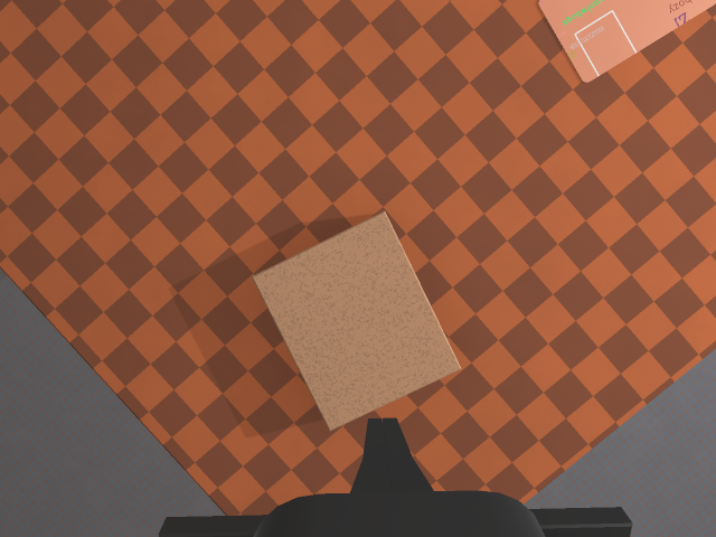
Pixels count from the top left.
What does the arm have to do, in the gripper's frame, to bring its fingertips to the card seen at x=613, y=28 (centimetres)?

Travel 13.9cm to the right, 14.9cm up and 15.6cm forward.

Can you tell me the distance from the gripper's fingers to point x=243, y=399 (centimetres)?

That's about 15.3cm.

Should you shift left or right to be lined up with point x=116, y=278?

The answer is left.

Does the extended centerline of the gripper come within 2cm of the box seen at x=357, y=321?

yes

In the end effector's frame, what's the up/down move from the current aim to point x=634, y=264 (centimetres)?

Estimate: 1.9cm up.

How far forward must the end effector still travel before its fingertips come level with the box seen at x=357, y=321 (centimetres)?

Still 10.6cm.

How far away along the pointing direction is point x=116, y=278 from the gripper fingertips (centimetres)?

Something like 13.7cm.

